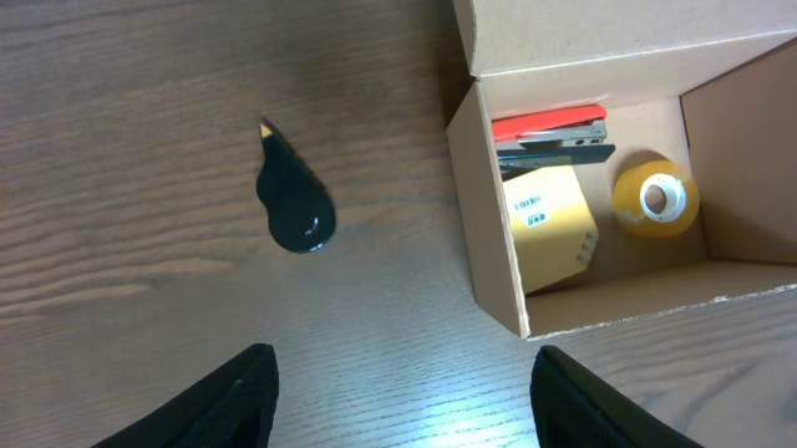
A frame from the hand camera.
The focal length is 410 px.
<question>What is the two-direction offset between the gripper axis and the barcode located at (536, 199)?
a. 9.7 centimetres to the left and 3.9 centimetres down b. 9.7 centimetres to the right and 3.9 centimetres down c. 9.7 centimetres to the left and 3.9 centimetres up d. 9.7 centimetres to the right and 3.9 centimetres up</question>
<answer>b.</answer>
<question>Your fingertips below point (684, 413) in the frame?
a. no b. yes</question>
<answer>a.</answer>
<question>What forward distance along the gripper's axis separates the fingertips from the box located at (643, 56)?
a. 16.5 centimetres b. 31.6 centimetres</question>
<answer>a.</answer>
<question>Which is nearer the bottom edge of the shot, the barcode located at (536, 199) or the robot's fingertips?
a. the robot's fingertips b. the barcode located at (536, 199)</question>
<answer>a.</answer>
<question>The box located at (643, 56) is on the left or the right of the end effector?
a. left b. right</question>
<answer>b.</answer>
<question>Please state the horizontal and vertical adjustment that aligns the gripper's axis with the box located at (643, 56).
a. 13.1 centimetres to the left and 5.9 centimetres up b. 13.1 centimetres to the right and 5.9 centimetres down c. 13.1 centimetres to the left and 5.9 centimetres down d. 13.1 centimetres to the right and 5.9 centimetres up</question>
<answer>d.</answer>
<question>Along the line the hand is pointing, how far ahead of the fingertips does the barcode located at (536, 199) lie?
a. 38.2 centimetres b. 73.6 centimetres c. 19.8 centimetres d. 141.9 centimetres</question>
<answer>c.</answer>
